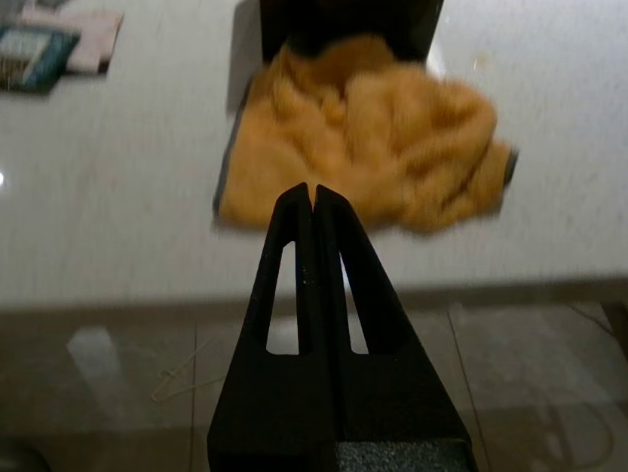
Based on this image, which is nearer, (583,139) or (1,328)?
(1,328)

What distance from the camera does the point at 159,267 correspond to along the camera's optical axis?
0.856ft

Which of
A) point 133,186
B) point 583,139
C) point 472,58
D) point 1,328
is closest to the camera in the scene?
point 1,328

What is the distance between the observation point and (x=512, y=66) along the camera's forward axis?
38.2 centimetres

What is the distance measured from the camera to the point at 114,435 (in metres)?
0.981

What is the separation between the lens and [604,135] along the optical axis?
34.4cm

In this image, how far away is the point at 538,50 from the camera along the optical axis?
392mm

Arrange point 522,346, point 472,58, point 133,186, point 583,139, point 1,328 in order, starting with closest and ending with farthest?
point 1,328 < point 133,186 < point 583,139 < point 472,58 < point 522,346

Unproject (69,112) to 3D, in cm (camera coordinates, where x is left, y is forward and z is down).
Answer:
(16.6, 31.8, -8.4)

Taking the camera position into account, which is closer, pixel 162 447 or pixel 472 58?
pixel 472 58

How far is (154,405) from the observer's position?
101.3 centimetres

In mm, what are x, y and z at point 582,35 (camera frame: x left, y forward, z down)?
(-211, 403, -158)

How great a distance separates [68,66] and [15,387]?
3.092 feet

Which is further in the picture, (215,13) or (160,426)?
(160,426)

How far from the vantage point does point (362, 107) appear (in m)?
0.310

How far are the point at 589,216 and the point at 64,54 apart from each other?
0.365 metres

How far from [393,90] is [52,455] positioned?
3.342 feet

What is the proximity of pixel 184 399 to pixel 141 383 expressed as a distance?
10.3 cm

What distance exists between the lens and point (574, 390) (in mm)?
1063

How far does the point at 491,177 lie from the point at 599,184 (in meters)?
0.080

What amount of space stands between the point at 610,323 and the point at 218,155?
1.110 meters

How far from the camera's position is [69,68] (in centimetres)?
34.1

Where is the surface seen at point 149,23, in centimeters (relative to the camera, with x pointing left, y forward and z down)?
(13.3, 38.3, -17.2)
